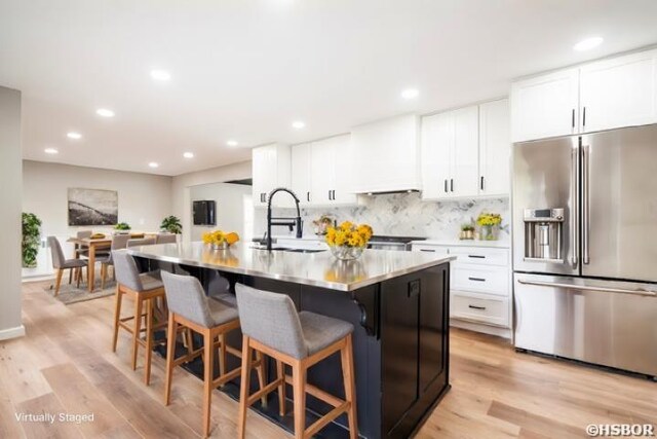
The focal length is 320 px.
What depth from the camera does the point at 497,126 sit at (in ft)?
10.7

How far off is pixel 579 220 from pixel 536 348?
1125 millimetres

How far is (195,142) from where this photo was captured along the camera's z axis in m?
5.08

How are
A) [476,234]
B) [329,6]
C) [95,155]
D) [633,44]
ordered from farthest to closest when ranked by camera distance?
[95,155], [476,234], [633,44], [329,6]

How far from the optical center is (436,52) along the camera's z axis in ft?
7.86

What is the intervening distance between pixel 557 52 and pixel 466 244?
177 centimetres

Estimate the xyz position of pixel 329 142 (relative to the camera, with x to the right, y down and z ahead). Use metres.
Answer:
(0.01, -1.16, 4.77)

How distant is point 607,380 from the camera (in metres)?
2.29

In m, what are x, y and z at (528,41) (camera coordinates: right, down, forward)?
(1.40, -1.25, 2.23)

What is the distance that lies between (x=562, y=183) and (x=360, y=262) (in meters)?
1.87

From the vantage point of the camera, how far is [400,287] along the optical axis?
5.58 feet

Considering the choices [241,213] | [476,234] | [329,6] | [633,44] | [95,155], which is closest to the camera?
[329,6]

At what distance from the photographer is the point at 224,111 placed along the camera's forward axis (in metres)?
3.67

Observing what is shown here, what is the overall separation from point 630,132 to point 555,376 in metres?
1.88

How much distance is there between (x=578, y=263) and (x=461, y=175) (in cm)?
140

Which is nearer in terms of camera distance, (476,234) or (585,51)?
(585,51)

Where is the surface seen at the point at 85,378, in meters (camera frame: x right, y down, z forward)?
(-1.80, 1.18, 2.35)

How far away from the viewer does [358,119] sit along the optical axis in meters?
3.99

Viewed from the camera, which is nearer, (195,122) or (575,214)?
(575,214)

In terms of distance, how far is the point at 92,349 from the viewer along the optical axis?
289 centimetres

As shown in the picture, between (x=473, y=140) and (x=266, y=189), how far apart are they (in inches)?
127

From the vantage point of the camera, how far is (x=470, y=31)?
2105mm

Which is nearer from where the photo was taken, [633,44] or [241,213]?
[633,44]
